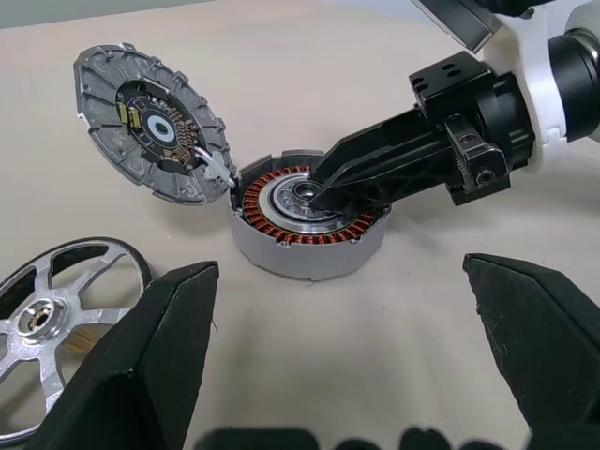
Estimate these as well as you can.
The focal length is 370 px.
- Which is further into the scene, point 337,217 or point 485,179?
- point 337,217
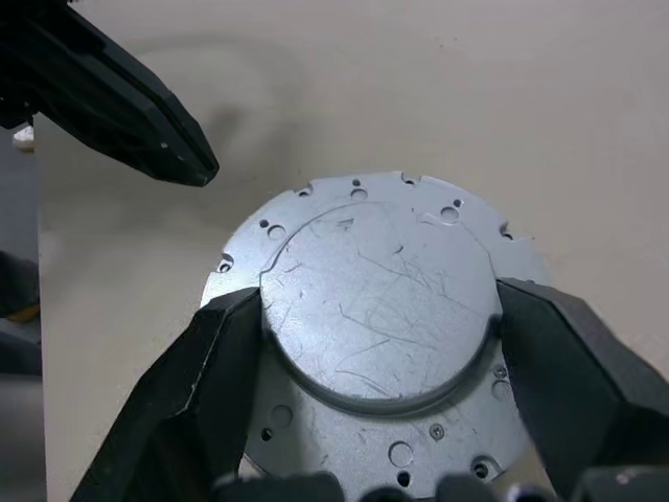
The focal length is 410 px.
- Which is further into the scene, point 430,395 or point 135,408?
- point 430,395
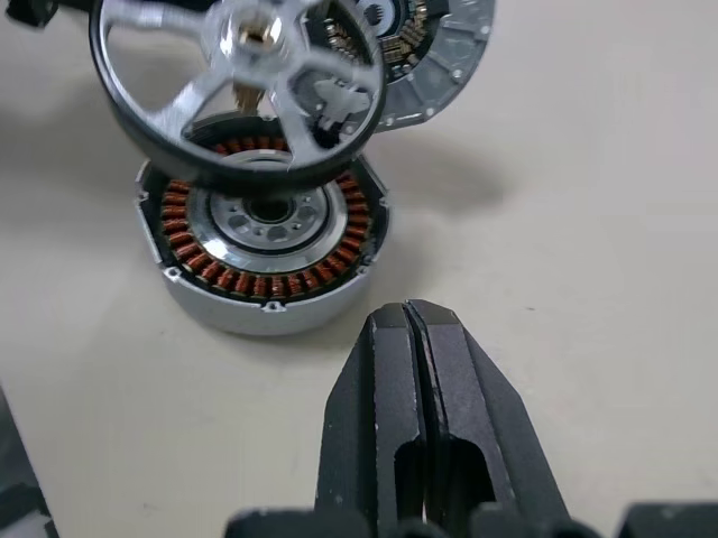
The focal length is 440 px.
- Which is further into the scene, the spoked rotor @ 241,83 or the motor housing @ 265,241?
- the motor housing
